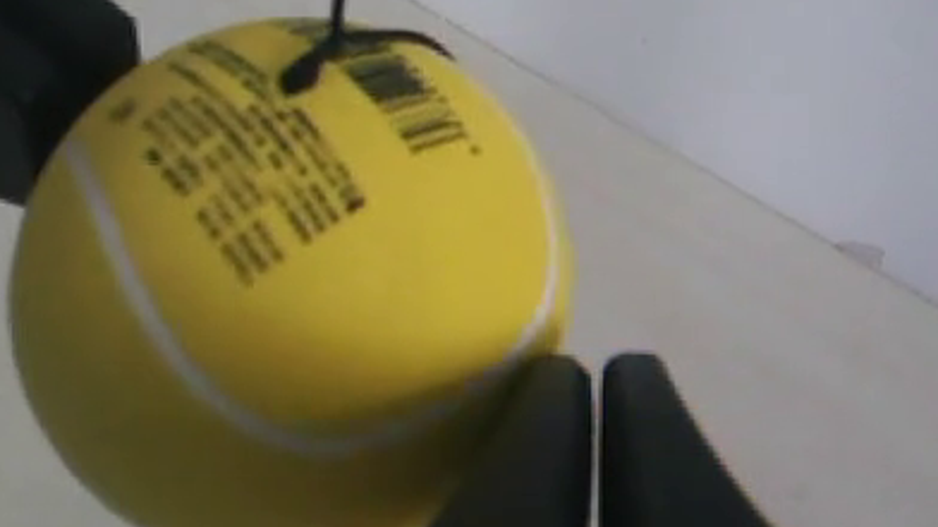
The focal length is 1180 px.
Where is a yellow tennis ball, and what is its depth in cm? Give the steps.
Location: (285, 295)
Edge pixels: (115, 508), (445, 58)
Span in pixels = sqrt((445 - 115)^2 + (508 - 58)^2) = 558 px
True span: about 5.1 cm
Distance = focal length * true span / span in pixels = 1180 * 5.1 / 558 = 10.8 cm
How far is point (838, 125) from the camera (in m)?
0.504
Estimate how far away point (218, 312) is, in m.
0.099
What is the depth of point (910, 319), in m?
0.491
